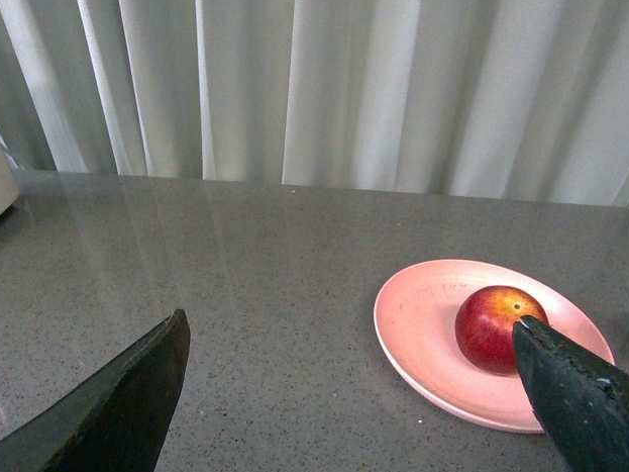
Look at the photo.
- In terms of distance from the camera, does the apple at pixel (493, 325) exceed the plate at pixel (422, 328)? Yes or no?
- no
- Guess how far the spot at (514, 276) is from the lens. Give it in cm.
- around 48 cm
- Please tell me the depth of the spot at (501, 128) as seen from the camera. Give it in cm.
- around 65 cm
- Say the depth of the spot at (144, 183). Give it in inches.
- around 30 in
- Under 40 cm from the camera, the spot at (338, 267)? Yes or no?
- no
